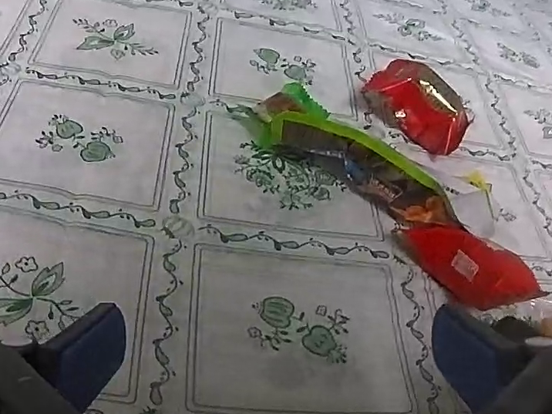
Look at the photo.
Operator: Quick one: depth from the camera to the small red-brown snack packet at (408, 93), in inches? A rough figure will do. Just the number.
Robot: 12
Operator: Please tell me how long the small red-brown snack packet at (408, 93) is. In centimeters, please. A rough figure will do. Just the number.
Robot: 6
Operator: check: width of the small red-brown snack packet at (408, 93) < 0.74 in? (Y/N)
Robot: N
